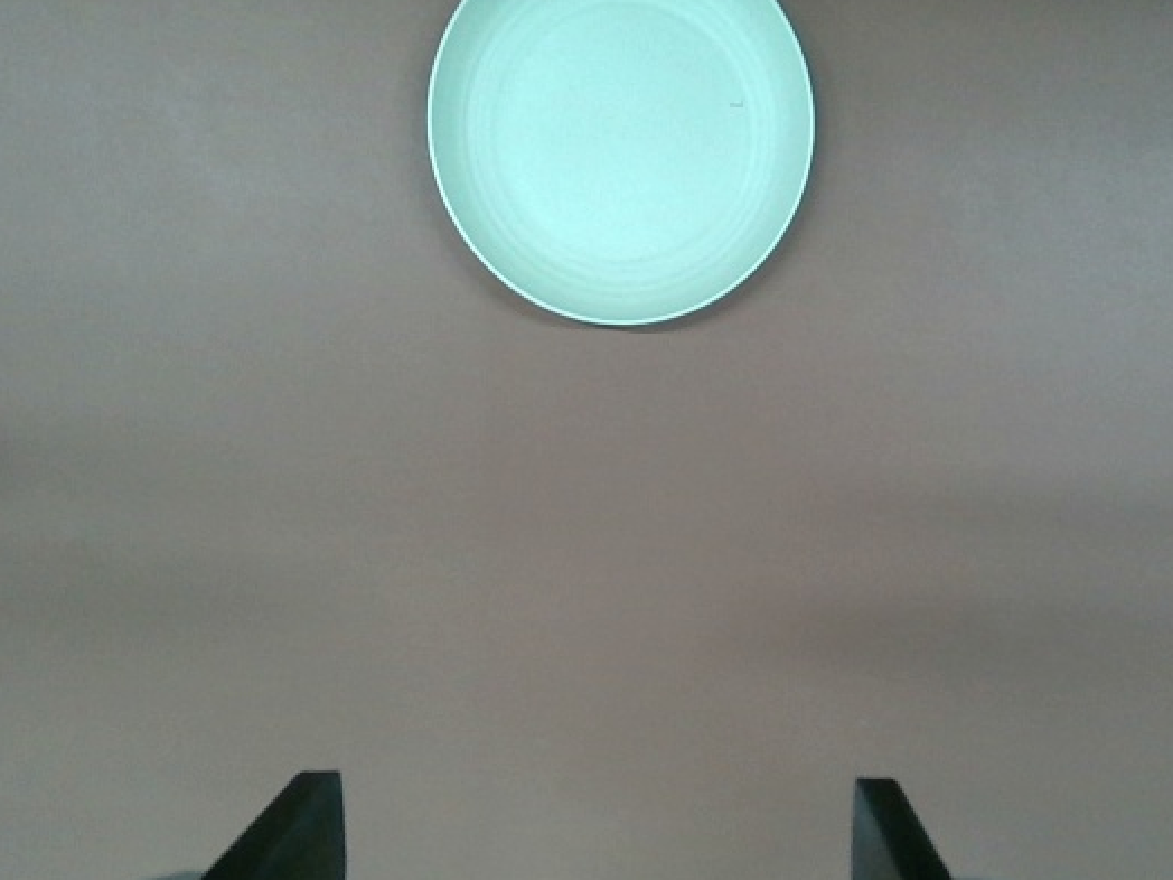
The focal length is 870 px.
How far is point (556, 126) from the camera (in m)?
0.521
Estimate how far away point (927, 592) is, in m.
0.589
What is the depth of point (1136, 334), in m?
0.554
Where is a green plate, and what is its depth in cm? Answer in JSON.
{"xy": [621, 126], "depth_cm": 52.2}
